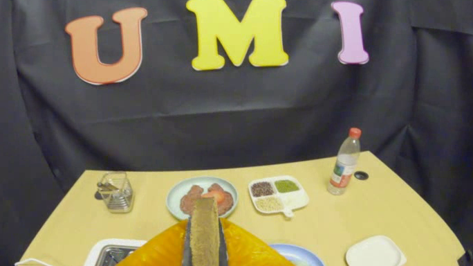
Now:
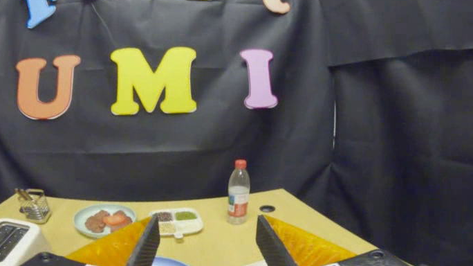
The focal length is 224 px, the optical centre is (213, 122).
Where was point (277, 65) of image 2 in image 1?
[367, 20]
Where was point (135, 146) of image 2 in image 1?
[224, 105]
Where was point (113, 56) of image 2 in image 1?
[190, 5]
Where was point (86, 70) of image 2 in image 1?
[156, 22]
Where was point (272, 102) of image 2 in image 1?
[364, 58]
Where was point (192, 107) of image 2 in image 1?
[284, 60]
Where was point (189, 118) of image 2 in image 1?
[281, 72]
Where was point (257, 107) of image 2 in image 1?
[350, 62]
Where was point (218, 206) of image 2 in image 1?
[316, 172]
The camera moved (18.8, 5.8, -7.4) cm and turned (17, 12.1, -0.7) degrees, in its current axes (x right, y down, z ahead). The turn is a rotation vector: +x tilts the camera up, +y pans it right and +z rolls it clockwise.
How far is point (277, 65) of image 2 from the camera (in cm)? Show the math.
Same point in image 1: (367, 20)
Lens distortion: too large to triangulate
Depth ≈ 99.6 cm
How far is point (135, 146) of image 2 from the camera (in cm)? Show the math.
Same point in image 1: (224, 105)
Lens distortion: too large to triangulate
Depth ≈ 87.3 cm
